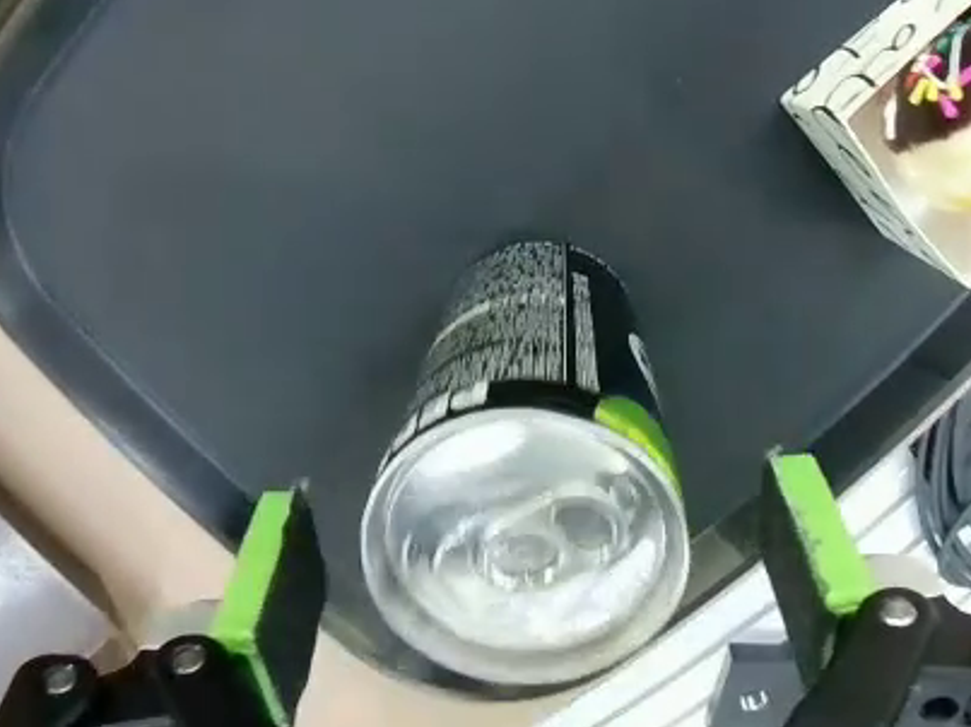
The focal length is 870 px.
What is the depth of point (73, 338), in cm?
25.3
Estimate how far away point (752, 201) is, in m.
0.23
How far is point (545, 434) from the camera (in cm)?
12.7
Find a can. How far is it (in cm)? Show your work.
Position in the image: (524, 528)
Edges: (367, 503), (663, 434)
Apparent span = sqrt((663 - 367)^2 + (503 - 434)^2) = 304 px
Real span: about 4.8 cm
Distance = focal length * real span / apparent span = 870 * 4.8 / 304 = 13.7 cm
